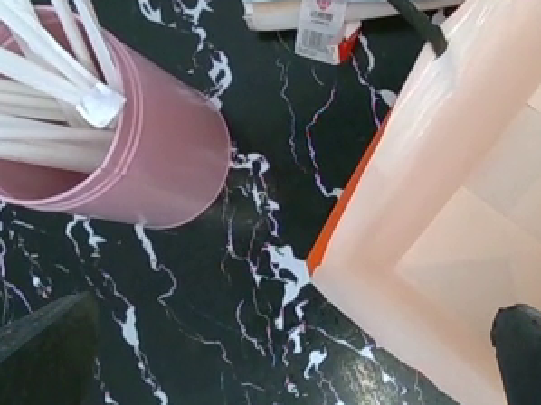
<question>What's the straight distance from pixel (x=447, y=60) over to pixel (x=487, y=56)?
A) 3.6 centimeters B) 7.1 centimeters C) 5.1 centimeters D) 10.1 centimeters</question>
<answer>C</answer>
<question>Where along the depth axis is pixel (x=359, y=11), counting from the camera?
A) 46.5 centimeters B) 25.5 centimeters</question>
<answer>A</answer>
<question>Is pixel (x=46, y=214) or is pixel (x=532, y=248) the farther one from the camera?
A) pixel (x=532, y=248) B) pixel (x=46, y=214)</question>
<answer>B</answer>
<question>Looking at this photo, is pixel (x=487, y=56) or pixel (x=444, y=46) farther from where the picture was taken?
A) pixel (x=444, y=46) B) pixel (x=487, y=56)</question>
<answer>B</answer>
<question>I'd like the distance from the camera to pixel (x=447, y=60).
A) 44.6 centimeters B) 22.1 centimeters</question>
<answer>B</answer>
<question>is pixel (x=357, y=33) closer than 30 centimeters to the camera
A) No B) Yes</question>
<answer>A</answer>
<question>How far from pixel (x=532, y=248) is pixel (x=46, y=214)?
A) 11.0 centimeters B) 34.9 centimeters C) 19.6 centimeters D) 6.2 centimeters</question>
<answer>B</answer>
